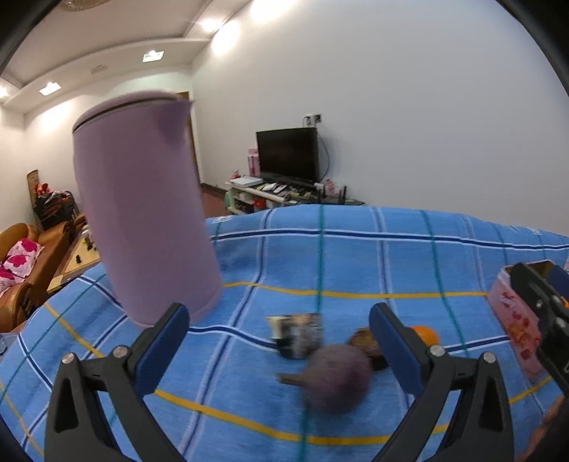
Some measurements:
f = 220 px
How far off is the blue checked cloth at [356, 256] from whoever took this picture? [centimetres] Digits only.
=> 25.2
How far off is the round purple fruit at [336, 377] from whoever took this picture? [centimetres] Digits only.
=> 10.7
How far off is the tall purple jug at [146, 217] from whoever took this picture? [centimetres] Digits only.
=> 15.4
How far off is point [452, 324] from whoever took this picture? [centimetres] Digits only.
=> 16.4
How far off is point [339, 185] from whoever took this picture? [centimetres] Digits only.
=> 155.9
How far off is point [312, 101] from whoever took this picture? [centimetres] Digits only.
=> 148.0
